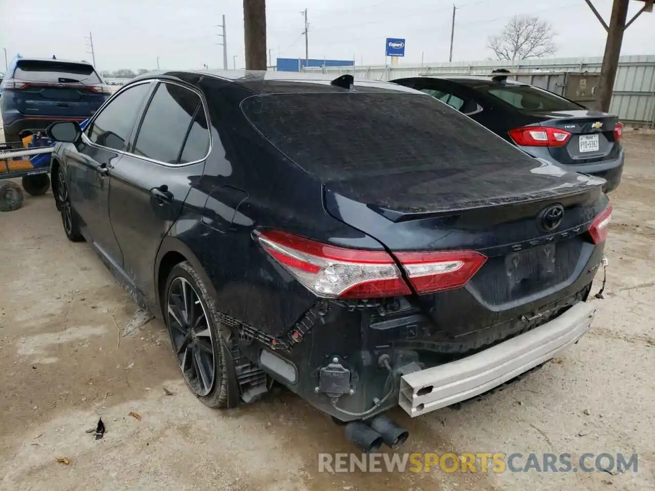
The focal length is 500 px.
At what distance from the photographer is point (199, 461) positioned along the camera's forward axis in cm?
224

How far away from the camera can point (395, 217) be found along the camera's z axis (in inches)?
67.3

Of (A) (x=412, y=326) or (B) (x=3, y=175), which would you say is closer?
(A) (x=412, y=326)

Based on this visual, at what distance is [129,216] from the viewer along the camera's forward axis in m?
2.95

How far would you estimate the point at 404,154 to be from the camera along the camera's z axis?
7.68 ft

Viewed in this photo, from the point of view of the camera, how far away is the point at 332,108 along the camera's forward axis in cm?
251

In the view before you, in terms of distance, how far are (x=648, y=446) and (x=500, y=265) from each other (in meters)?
1.32

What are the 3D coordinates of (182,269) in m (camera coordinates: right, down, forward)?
(-0.71, 0.12, 2.46)

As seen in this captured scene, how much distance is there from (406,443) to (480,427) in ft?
1.32

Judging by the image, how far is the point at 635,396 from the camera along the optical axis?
108 inches

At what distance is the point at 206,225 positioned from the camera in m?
2.21

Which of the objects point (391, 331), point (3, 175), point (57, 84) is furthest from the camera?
point (57, 84)

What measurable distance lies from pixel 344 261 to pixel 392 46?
34.8 meters

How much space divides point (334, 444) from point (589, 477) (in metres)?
1.14

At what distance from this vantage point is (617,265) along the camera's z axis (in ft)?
15.1

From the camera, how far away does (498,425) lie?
99.3 inches

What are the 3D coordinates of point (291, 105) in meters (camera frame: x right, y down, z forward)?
(-0.17, -0.68, 2.42)

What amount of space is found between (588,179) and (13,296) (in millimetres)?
3996

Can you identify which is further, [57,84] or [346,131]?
[57,84]

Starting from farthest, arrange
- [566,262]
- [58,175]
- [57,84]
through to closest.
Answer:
1. [57,84]
2. [58,175]
3. [566,262]

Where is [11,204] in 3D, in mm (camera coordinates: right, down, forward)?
(-3881, -499, 6145)

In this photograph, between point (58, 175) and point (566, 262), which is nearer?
point (566, 262)

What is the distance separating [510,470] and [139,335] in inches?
92.8
